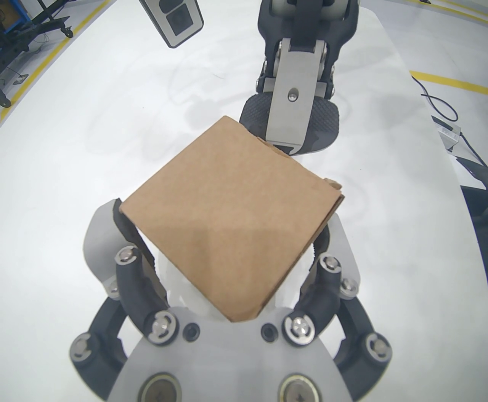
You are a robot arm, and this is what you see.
Q1. Planning a pinch grasp: is the carton @ (233, 221) narrower than the 4 cm finger gap?
A1. Nope

